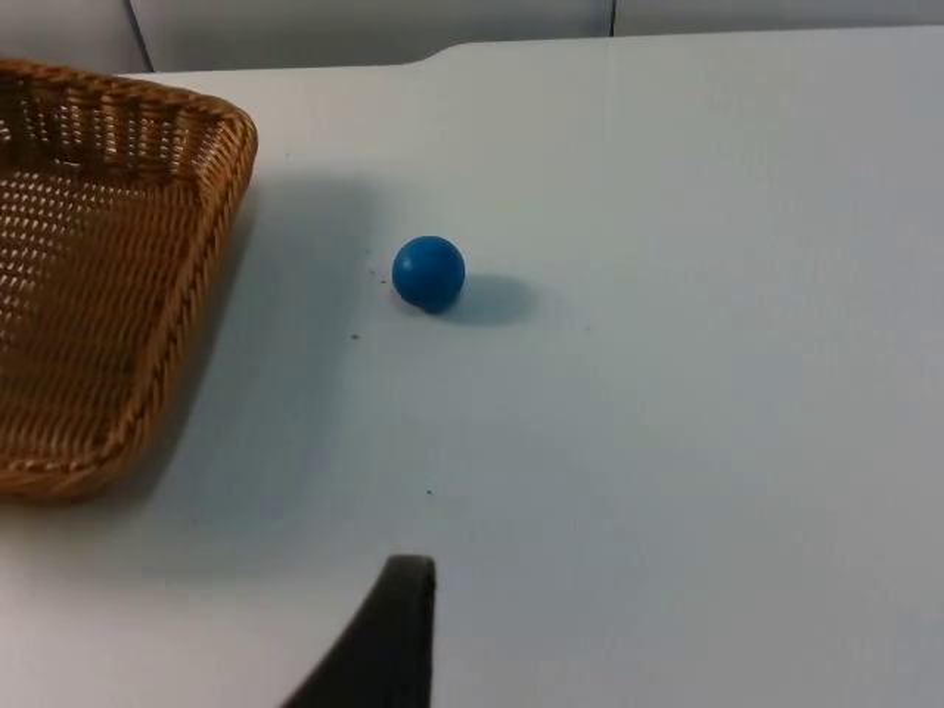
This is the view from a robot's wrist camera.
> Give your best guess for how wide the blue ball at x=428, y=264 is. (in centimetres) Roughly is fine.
4
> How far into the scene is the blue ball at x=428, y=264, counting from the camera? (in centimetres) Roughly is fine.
50
